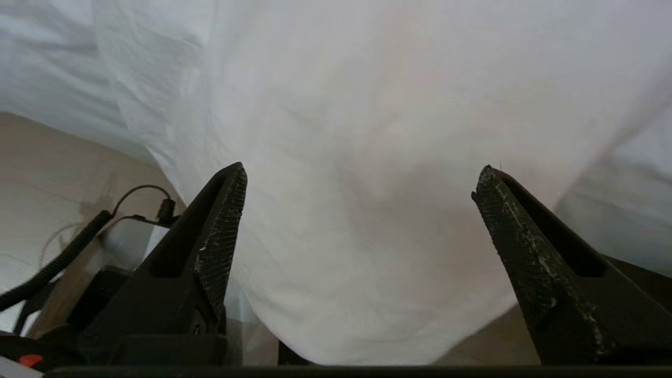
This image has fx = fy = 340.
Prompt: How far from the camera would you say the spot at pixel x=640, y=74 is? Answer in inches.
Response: 5.9 in.

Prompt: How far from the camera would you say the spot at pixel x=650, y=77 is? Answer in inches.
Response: 5.8 in.

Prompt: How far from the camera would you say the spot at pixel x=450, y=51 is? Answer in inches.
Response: 7.0 in.

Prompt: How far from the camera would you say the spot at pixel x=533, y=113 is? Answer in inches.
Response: 6.7 in.

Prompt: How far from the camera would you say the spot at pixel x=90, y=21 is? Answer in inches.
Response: 12.5 in.

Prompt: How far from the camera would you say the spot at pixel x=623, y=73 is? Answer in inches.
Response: 6.0 in.

